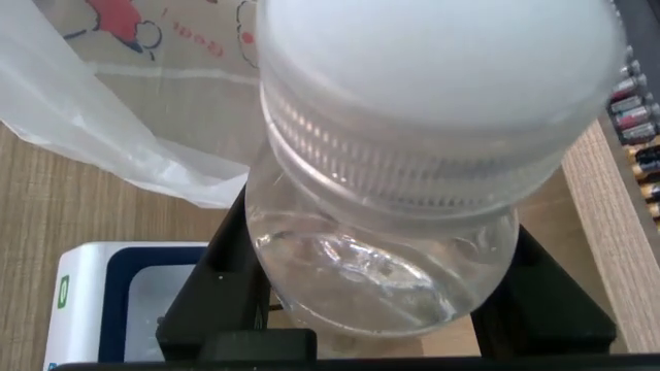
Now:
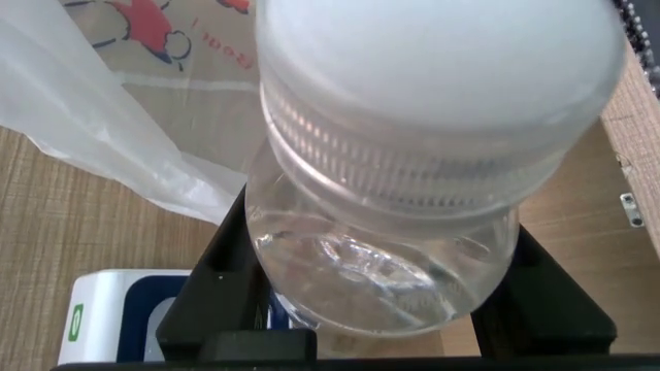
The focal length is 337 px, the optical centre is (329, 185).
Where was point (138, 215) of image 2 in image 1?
[118, 197]
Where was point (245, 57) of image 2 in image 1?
[216, 45]
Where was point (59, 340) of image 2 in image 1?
[49, 308]
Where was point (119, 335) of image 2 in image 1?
[103, 299]
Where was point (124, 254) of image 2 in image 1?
[105, 232]
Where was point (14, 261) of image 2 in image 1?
[2, 240]
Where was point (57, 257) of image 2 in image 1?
[42, 236]
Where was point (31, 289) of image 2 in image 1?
[19, 265]
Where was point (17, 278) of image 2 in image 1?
[5, 256]
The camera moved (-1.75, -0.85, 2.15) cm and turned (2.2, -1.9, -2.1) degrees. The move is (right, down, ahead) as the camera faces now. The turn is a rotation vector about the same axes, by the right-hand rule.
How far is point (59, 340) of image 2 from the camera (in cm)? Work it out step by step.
In image 1: (49, 308)
Lens distortion: small
Corrected for the turn = (49, 308) rotated by (-2.2, 1.9, 2.1) degrees = (59, 309)
Parallax in y = 309 − 340 = -31 px
Pixels from centre = 309 − 185 = 124 px
Depth = (focal length × move down − pixels from centre × move ahead) ÷ parallax = (337 × (-0.85) − 124 × 2.15) ÷ (-31) = (-286.45 − 266.6) ÷ (-31) = -553.05 ÷ (-31) = 17.8 cm
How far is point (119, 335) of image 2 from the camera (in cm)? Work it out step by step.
In image 1: (103, 299)
Lens distortion: small
Corrected for the turn = (103, 299) rotated by (-2.2, 1.9, 2.1) degrees = (112, 303)
Parallax in y = 303 − 335 = -32 px
Pixels from centre = 303 − 185 = 118 px
Depth = (focal length × move down − pixels from centre × move ahead) ÷ parallax = (337 × (-0.85) − 118 × 2.15) ÷ (-32) = (-286.45 − 253.7) ÷ (-32) = -540.15 ÷ (-32) = 16.9 cm
